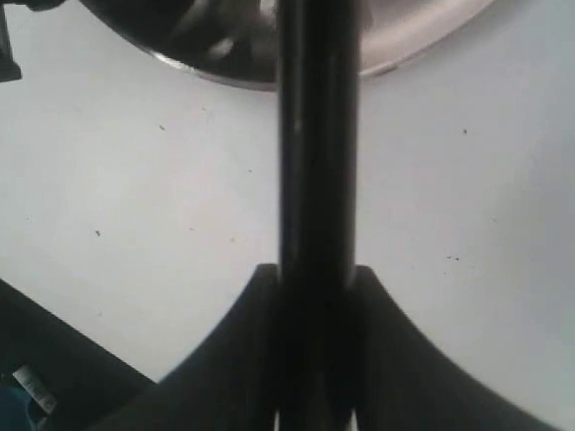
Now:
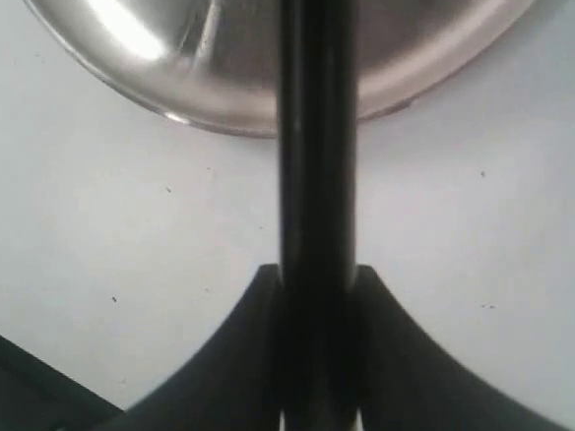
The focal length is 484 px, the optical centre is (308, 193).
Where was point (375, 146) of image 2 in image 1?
[364, 102]
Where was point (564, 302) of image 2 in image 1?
[521, 260]
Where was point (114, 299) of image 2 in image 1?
[98, 233]
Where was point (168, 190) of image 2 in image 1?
[160, 130]
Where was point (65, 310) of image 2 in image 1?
[46, 242]
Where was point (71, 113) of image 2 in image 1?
[68, 46]
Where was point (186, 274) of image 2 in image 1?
[171, 213]
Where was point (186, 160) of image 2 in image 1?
[180, 102]
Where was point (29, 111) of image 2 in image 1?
[25, 40]
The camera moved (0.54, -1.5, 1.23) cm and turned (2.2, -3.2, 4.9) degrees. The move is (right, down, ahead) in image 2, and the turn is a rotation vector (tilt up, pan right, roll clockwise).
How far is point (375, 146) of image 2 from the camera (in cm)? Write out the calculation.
Same point in image 1: (364, 102)
Lens distortion: small
With the camera's turn undone = (364, 102) rotated by (-2.2, 3.2, -4.9) degrees = (384, 115)
Disparity in y = 115 - 146 = -31 px
Pixels from centre = 115 - 193 = -78 px
Depth = (focal length * move down - pixels from centre * move ahead) / disparity = (484 * (-1.5) - (-78) * 1.23) / (-31) = (-726 - (-95.94)) / (-31) = -630.06 / (-31) = 20.3 cm
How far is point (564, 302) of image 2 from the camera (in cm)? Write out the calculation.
Same point in image 1: (521, 260)
Lens distortion: small
With the camera's turn undone = (521, 260) rotated by (-2.2, 3.2, -4.9) degrees = (561, 261)
Disparity in y = 261 - 302 = -41 px
Pixels from centre = 261 - 193 = 68 px
Depth = (focal length * move down - pixels from centre * move ahead) / disparity = (484 * (-1.5) - 68 * 1.23) / (-41) = (-726 - 83.64) / (-41) = -809.64 / (-41) = 19.7 cm
